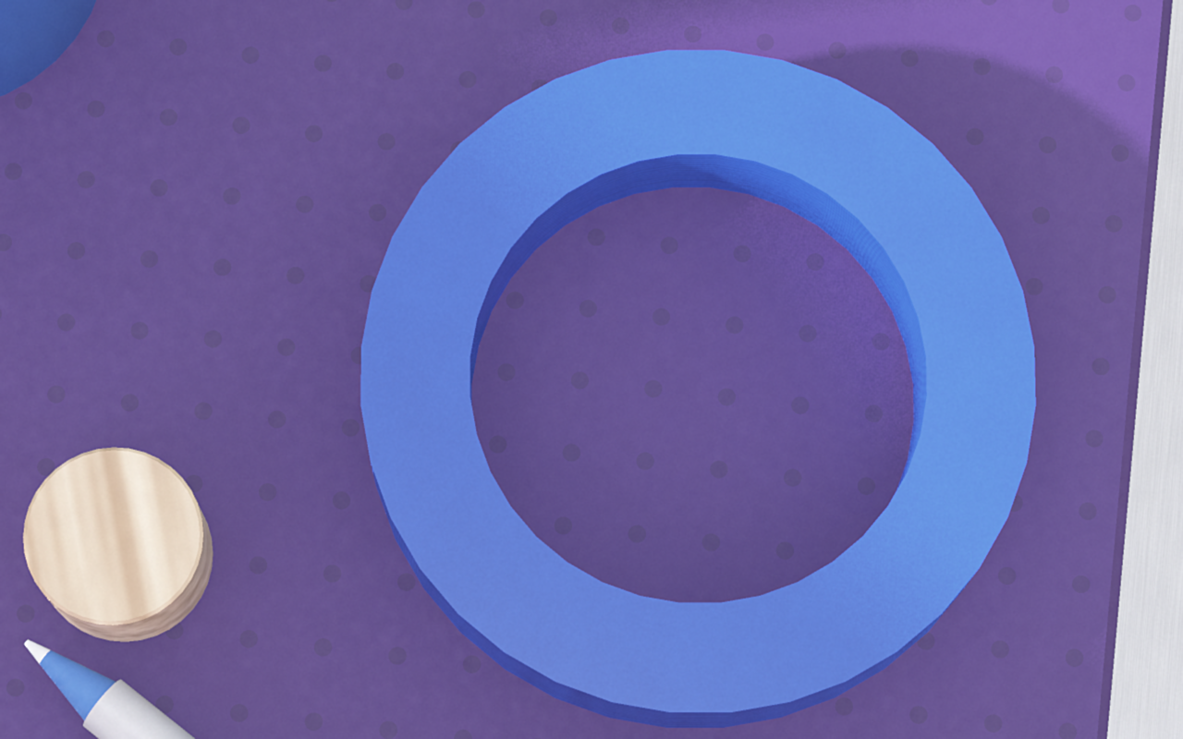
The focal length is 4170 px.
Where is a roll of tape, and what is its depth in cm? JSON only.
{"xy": [793, 166], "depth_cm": 69.8}
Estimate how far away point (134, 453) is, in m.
0.688
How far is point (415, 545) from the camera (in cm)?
68.5
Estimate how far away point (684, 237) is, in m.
0.720
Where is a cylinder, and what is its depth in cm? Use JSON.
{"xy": [118, 544], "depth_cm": 68.6}
